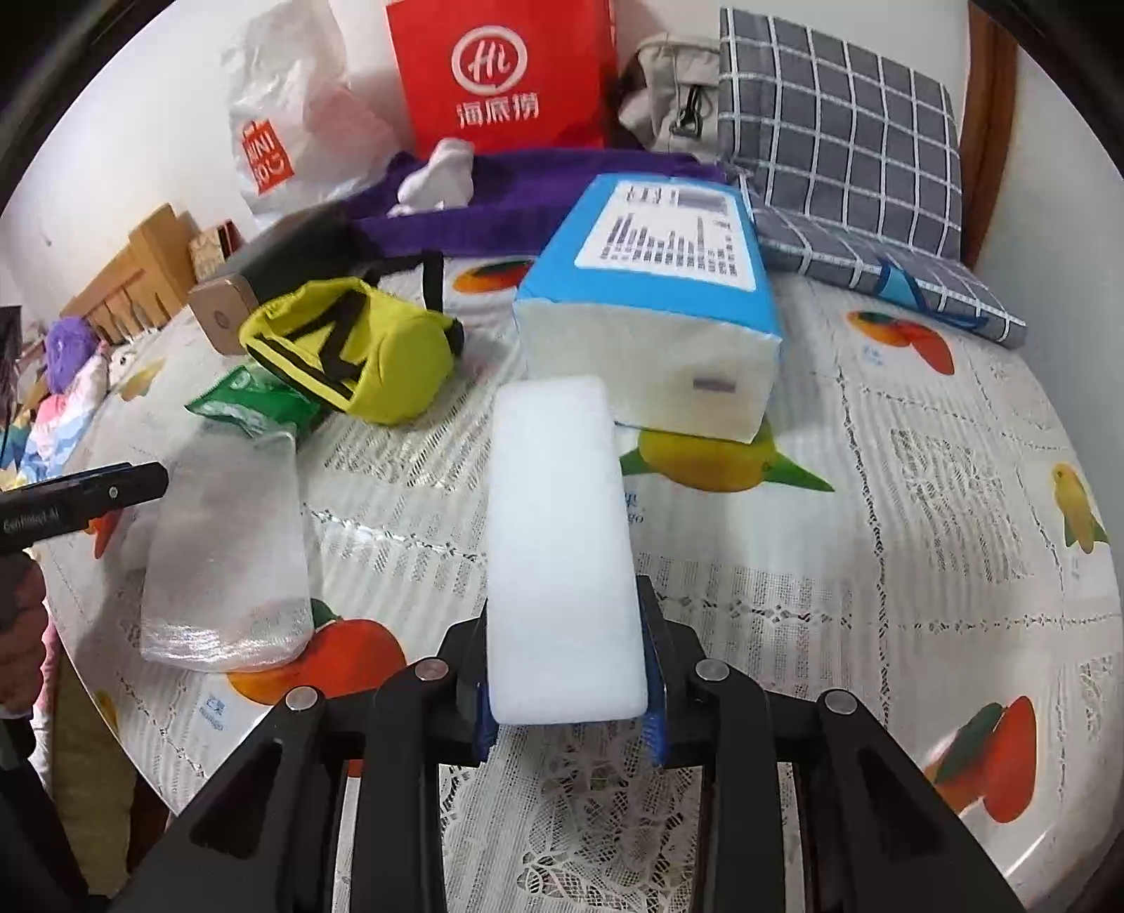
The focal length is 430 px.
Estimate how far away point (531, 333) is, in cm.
14.1
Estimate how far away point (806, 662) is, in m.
0.108
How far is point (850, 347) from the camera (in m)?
0.193
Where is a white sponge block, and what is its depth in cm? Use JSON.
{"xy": [563, 607], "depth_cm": 7.6}
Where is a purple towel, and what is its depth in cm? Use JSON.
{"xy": [525, 194], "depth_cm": 35.2}
